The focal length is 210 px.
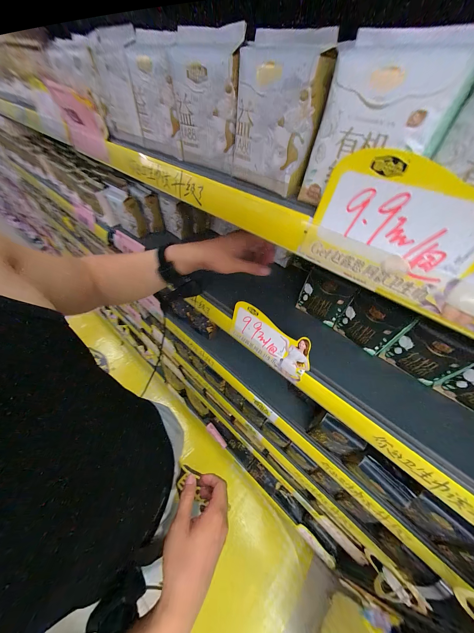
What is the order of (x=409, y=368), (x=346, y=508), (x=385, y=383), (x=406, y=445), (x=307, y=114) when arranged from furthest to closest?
(x=346, y=508)
(x=385, y=383)
(x=409, y=368)
(x=406, y=445)
(x=307, y=114)

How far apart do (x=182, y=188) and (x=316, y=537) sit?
4.422 ft

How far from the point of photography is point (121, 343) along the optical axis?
1.582 metres

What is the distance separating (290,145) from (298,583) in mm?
1591

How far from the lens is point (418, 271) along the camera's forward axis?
0.180 metres

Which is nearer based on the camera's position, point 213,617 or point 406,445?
point 406,445

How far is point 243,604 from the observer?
0.988 meters

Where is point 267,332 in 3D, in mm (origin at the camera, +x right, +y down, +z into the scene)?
(57, 31, 398)

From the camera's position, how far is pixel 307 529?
3.023 feet

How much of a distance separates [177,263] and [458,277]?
35.5 cm

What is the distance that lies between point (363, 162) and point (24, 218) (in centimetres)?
188.6

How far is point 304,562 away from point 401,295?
1426 millimetres

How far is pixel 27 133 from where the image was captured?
2.557ft

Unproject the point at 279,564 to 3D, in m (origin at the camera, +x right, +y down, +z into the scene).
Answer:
(0.208, 1.212, 1.029)

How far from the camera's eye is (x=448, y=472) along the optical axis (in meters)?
0.285

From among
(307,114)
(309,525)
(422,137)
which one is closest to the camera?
(422,137)

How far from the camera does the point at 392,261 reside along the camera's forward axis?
18.8cm

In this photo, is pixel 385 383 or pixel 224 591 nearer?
pixel 385 383

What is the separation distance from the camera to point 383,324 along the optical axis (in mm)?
353

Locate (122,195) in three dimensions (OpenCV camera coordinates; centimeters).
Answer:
(-29.4, -31.0, 53.8)

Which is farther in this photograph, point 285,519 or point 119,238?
point 285,519

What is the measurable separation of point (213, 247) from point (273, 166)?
15.9cm

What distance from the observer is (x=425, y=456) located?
297 mm
